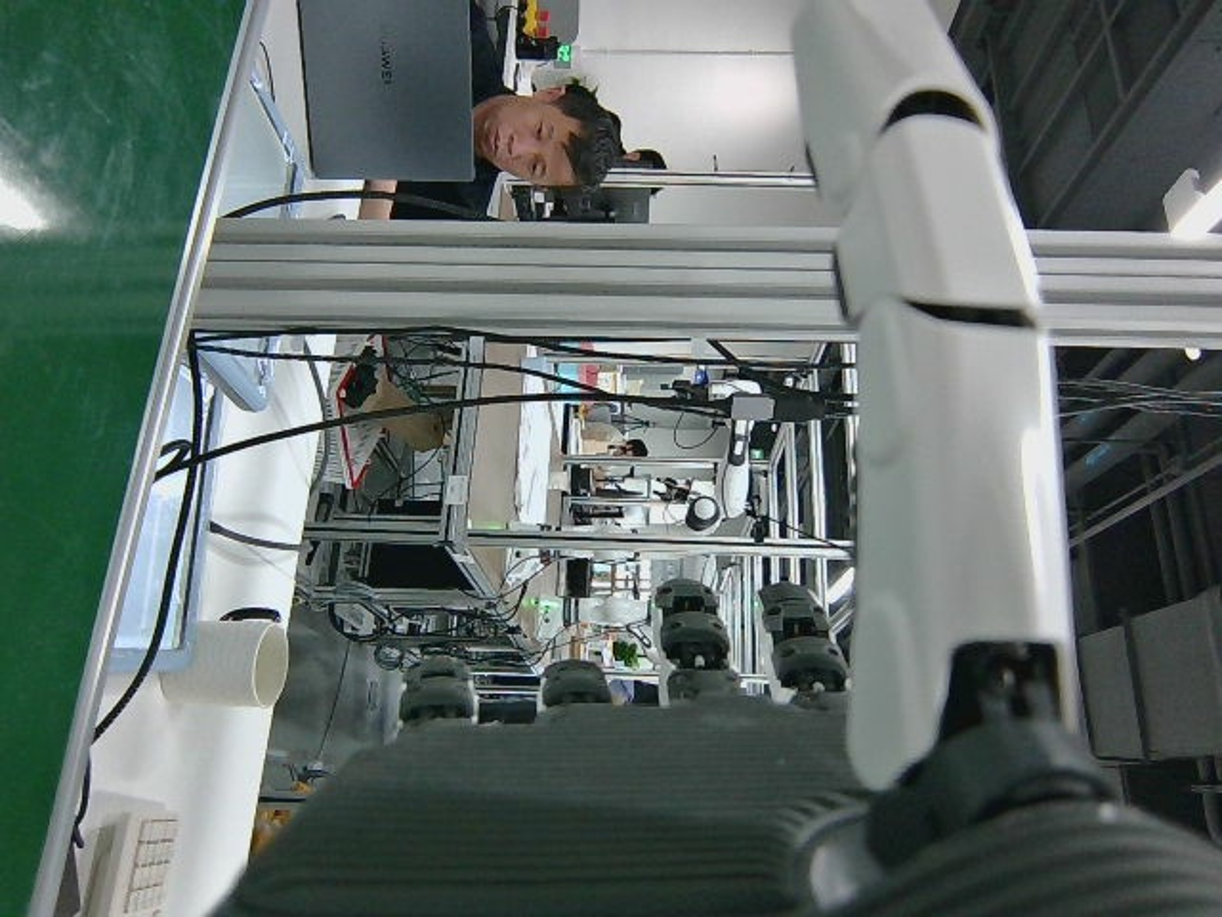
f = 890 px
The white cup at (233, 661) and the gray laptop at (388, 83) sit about 76 cm from each other.
